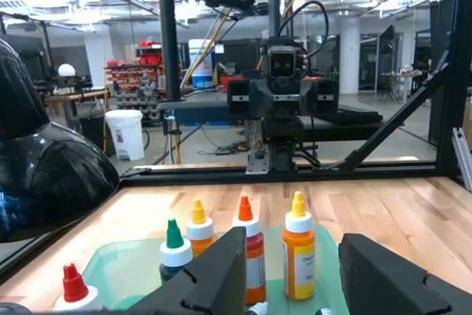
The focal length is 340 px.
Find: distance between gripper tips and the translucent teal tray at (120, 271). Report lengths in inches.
roughly 12.8 inches

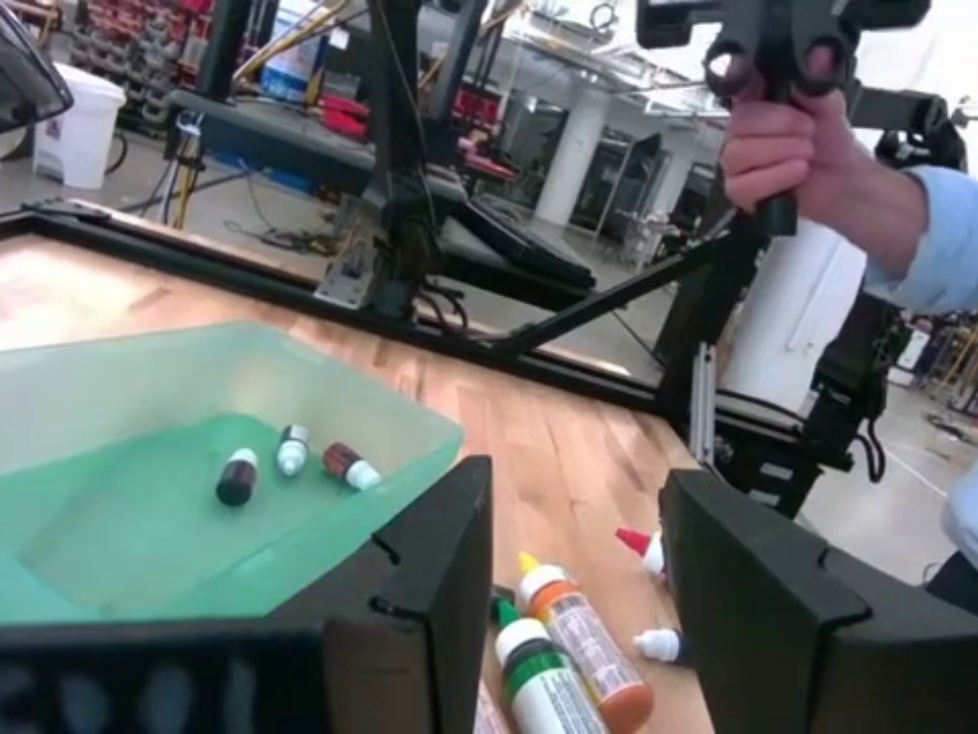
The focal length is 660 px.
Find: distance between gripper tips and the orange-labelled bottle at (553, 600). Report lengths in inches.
roughly 9.7 inches

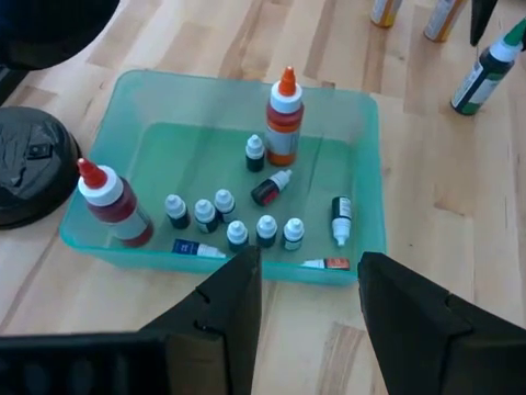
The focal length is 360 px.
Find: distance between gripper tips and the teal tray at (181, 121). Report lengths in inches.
roughly 13.2 inches

